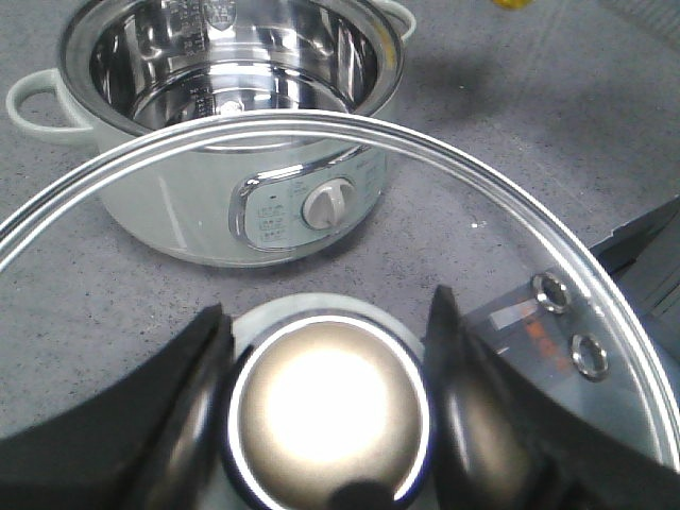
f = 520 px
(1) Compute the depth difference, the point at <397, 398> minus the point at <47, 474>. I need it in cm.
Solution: About 3.9 centimeters
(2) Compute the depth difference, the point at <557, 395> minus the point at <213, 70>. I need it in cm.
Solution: About -9.6 centimeters
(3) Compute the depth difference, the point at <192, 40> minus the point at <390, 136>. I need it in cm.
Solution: About 28.6 centimeters
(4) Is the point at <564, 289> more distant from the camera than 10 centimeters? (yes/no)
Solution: Yes
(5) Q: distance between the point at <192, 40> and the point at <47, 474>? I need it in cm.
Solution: About 46.1 centimeters
